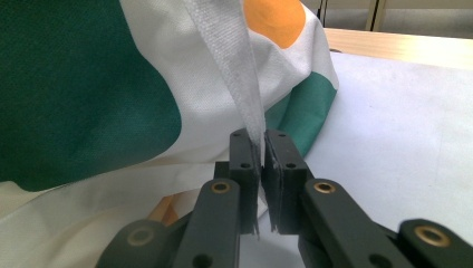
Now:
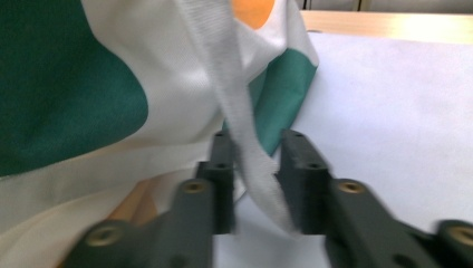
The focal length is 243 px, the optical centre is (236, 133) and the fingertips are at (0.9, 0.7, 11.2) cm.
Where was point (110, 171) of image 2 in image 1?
[140, 186]
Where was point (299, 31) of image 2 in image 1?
[324, 57]
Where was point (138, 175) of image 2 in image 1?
[166, 190]
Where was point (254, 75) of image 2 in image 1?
[279, 98]
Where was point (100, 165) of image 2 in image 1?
[132, 180]
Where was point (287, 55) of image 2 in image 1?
[311, 79]
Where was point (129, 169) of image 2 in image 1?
[159, 184]
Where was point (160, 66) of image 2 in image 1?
[194, 84]
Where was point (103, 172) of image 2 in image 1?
[133, 187]
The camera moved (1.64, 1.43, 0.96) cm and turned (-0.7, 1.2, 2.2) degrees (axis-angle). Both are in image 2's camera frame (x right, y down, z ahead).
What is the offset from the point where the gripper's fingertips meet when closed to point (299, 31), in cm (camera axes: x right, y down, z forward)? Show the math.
Match in image 1: (324, 57)
Lens distortion: small
Corrected for the turn = (324, 57) rotated by (0.7, -1.2, -2.2) degrees = (316, 51)
Disparity in y = 51 - 31 = 20 px
Pixels from centre = 51 - 133 = -82 px
Depth = (focal length * move down - pixels from centre * move ahead) / disparity = (243 * 1.43 - (-82) * 0.96) / 20 = (347.49 - (-78.72)) / 20 = 426.21 / 20 = 21.3 cm
Right of the camera = (x - centre x) * depth / focal length = (299 - 236) * 21.3 / 243 = 5.5 cm
Down from the camera = (y - centre y) * depth / focal length = (31 - 133) * 21.3 / 243 = -8.9 cm
Offset = (right, down, depth) - fingertips = (5.5, -8.9, 21.3) - (0.9, 0.7, 11.2) = (4.6, -9.6, 10.1) cm
Between the fingers? no
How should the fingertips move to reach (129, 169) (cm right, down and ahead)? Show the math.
Match in image 1: (159, 184)
Lens distortion: small
Corrected for the turn = (159, 184) rotated by (0.7, -1.2, -2.2) degrees = (156, 184)
Disparity in x = 156 - 129 = 27 px
Pixels from centre = 156 - 236 = -80 px
Depth = (focal length * move right - pixels from centre * move ahead) / disparity = (243 * 1.64 - (-80) * 0.96) / 27 = (398.52 - (-76.8)) / 27 = 475.32 / 27 = 17.6 cm
Right of the camera = (x - centre x) * depth / focal length = (129 - 236) * 17.6 / 243 = -7.7 cm
Down from the camera = (y - centre y) * depth / focal length = (169 - 133) * 17.6 / 243 = 2.6 cm
Offset = (right, down, depth) - fingertips = (-7.7, 2.6, 17.6) - (0.9, 0.7, 11.2) = (-8.6, 1.9, 6.4) cm
Between the fingers? no
